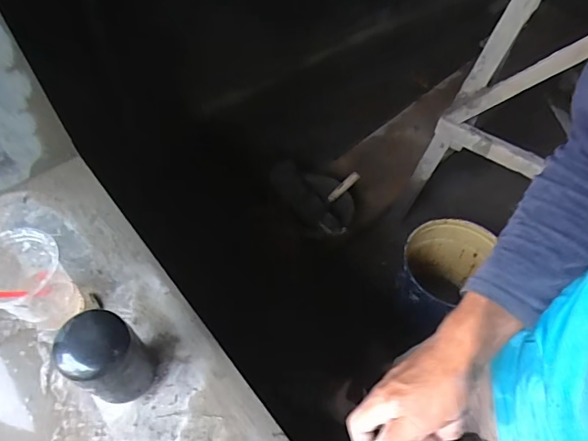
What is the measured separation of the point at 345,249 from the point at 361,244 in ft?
0.206

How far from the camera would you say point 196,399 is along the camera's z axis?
1.574 ft

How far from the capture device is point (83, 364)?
0.381 m

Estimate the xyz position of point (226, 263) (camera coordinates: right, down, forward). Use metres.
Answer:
(-0.231, 0.146, 1.467)

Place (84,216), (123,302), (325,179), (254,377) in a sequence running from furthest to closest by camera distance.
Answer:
(325,179) > (254,377) > (84,216) > (123,302)

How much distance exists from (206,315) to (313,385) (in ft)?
1.358

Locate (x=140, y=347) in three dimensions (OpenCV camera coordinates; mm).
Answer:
(-160, 132, 450)

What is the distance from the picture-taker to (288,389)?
1375mm

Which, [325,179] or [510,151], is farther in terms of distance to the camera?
[325,179]

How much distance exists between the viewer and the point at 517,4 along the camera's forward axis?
97.9 centimetres

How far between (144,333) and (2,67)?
0.367 metres

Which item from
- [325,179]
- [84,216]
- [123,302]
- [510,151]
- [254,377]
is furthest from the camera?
[325,179]

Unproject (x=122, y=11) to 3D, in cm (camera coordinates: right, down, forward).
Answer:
(-48.0, -58.3, 120.6)

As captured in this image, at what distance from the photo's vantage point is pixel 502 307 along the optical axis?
381mm

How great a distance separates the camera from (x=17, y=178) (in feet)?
2.062

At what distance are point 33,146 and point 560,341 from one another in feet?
2.254

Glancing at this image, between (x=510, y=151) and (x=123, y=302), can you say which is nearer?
(x=123, y=302)

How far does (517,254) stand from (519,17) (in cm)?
86.8

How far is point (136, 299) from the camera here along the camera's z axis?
1.797 ft

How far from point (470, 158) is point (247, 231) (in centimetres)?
89.2

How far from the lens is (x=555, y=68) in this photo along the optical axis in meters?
1.042

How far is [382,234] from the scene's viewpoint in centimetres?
152.8
